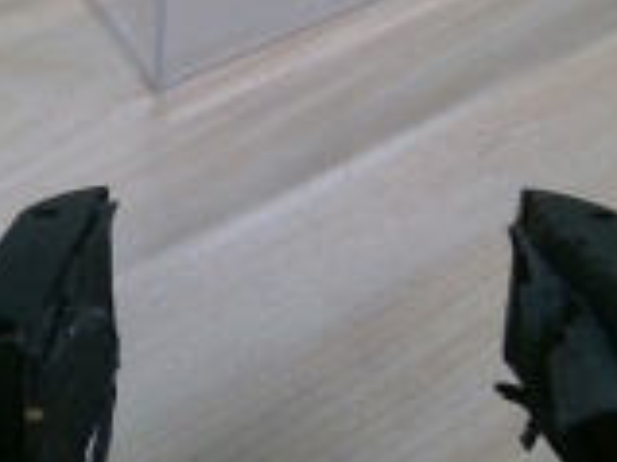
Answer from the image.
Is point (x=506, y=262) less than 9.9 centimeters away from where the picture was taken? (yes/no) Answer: no
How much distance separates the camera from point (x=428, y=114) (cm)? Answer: 18.3
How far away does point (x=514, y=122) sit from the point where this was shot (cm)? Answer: 18.5
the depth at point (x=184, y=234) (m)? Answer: 0.160
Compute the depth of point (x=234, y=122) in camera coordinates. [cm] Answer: 17.6
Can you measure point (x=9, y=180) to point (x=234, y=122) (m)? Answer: 0.047
